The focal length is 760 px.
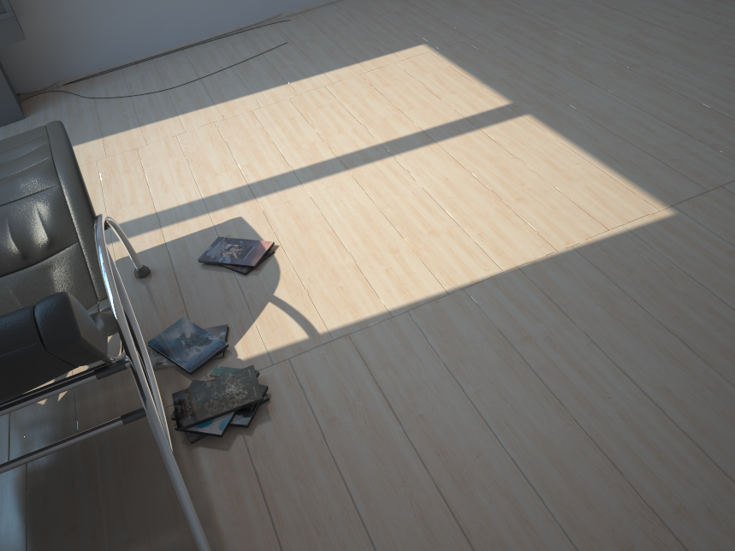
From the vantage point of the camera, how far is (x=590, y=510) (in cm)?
214

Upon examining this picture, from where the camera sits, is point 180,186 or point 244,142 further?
point 244,142

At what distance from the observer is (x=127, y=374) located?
3.01 metres

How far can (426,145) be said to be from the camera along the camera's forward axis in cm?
405

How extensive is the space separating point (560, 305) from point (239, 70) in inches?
137

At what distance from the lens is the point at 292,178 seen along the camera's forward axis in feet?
13.3

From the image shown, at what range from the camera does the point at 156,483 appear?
2534 millimetres

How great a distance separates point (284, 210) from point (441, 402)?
5.20ft

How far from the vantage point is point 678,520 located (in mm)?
2068

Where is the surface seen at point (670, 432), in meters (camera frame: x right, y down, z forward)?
(0.93, 0.48, 2.30)

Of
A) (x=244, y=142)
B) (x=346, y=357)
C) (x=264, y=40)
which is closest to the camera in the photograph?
(x=346, y=357)

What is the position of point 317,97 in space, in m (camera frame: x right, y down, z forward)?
(-0.31, -1.12, 4.83)

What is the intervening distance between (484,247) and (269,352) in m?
1.02

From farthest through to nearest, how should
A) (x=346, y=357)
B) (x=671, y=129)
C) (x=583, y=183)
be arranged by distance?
(x=671, y=129), (x=583, y=183), (x=346, y=357)

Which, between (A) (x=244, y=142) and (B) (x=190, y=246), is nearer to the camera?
(B) (x=190, y=246)

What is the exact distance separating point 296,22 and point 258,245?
10.4 feet

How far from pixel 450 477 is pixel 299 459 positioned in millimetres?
513

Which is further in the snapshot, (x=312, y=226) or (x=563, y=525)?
(x=312, y=226)

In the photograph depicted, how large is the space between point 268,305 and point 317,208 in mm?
741

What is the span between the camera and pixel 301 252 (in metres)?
3.47

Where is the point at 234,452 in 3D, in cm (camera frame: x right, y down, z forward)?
(-45, 60, 258)

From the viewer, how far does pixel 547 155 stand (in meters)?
3.75

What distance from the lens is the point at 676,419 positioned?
2.34m
